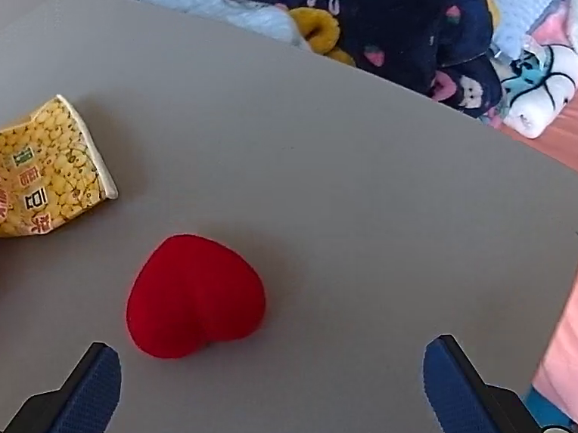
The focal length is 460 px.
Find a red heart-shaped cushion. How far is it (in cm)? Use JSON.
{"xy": [196, 295], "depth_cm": 15.0}
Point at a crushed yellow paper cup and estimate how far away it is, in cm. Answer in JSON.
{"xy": [32, 176], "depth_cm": 20.6}
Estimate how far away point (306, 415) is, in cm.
14.3
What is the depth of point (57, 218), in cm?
18.8
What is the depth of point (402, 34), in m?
0.38
